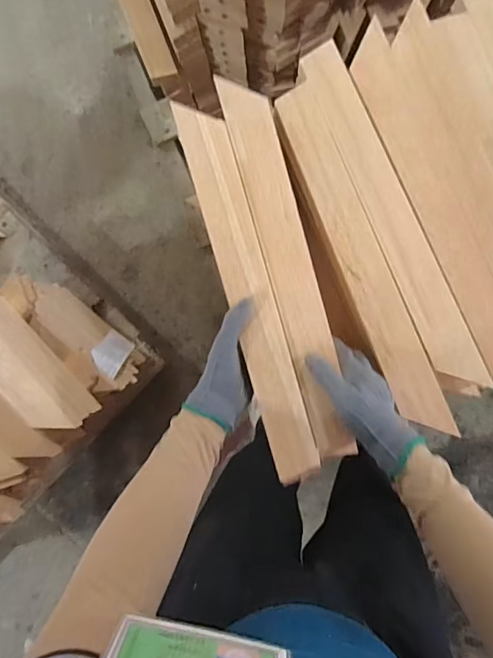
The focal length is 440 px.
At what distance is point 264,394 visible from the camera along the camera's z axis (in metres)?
0.502

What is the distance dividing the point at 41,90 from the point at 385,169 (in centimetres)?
118.4

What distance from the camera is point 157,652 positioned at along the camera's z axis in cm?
25.9

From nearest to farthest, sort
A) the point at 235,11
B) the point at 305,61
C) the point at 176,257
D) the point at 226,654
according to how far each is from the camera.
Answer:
the point at 226,654 → the point at 305,61 → the point at 235,11 → the point at 176,257

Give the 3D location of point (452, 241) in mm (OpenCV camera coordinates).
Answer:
(240, -106, 500)

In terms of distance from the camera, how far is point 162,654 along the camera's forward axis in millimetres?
258

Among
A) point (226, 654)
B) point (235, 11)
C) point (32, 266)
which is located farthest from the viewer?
point (32, 266)

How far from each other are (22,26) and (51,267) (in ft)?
2.483

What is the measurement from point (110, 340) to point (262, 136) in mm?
659

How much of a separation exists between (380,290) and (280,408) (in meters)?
0.179

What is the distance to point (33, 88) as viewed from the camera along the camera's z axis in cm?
124.2

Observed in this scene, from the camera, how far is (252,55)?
73.5 centimetres

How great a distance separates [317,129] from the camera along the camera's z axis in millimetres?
498

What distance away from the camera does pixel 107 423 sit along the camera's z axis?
1.217m

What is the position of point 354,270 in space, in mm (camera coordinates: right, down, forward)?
(127, -72, 508)

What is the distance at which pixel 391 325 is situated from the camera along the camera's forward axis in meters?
0.517

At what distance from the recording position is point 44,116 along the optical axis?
4.095 feet

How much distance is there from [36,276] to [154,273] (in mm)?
303

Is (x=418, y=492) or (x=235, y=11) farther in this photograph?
(x=235, y=11)

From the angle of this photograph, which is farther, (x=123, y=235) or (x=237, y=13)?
(x=123, y=235)

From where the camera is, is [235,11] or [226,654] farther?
[235,11]

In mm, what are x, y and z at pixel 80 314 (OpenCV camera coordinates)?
(-390, -45, 1055)

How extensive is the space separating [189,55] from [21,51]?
31.75 inches
